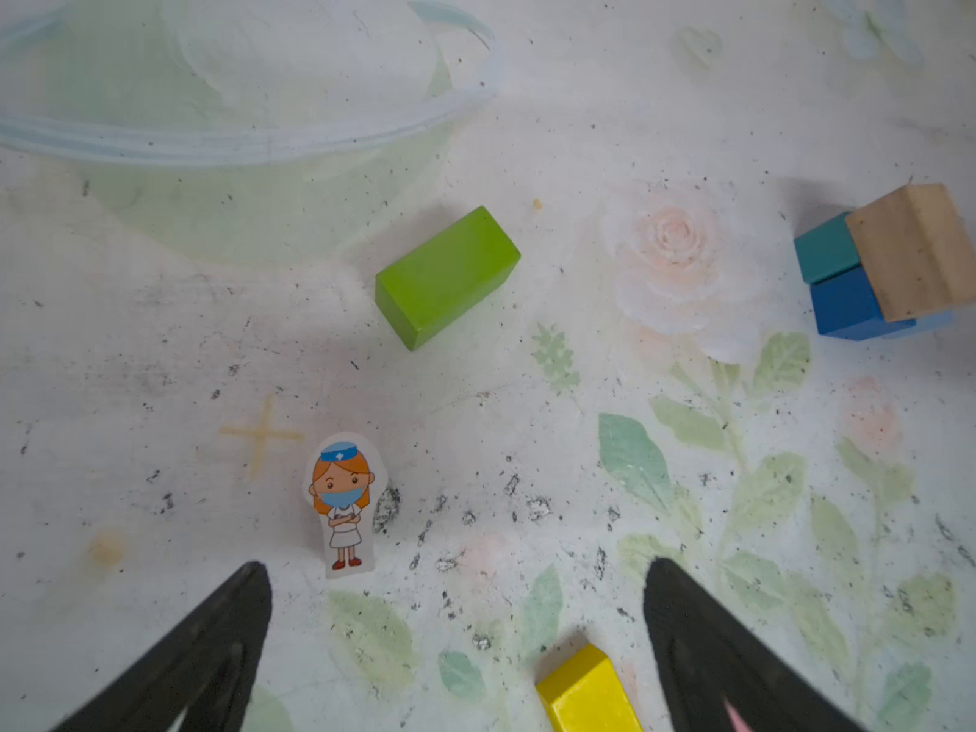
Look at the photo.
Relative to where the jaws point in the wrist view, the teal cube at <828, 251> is 28 millimetres up.
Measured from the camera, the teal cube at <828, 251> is 245 millimetres away.
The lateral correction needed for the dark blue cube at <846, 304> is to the right.
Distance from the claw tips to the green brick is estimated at 117 millimetres.
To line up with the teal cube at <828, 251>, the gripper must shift right.
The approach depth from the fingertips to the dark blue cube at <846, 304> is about 159 millimetres.
